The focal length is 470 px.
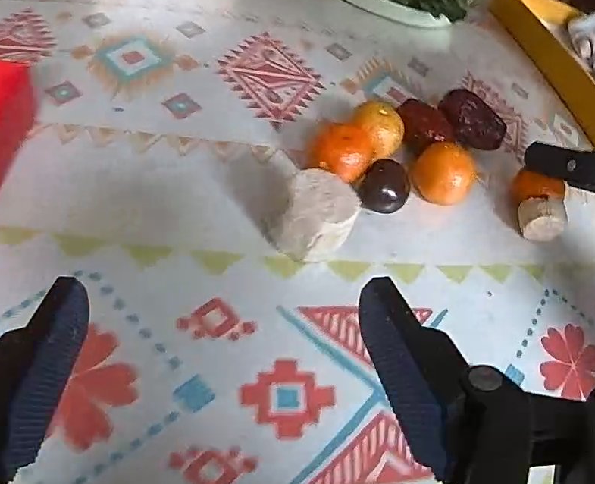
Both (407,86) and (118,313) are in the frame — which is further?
(407,86)

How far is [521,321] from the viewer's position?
8.95 inches

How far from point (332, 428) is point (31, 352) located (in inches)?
4.88

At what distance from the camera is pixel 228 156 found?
240 mm

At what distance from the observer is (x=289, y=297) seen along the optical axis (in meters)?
0.20

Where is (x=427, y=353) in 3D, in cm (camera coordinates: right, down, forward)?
(2.6, 2.2, 8.8)

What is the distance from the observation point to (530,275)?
249mm

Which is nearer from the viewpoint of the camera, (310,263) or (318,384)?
(318,384)

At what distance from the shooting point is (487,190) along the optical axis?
0.28 meters

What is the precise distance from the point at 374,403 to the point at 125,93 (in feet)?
0.69

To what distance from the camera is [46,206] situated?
0.19 metres

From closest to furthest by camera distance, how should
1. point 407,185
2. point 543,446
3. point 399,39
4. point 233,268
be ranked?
1. point 543,446
2. point 233,268
3. point 407,185
4. point 399,39

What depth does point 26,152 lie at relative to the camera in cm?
20.3

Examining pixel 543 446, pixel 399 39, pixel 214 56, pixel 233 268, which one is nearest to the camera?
pixel 543 446

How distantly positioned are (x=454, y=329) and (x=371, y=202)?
2.98 inches

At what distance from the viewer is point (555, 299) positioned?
243mm

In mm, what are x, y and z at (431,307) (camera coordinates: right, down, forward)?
(65, 33, 218)

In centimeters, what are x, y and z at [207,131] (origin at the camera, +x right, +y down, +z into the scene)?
(-4.9, -6.0, 24.6)

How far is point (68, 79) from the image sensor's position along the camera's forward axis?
24.2 cm

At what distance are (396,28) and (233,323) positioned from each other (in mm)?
322

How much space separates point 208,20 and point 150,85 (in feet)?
0.32

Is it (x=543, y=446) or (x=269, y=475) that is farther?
(x=269, y=475)

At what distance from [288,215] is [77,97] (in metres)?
0.14
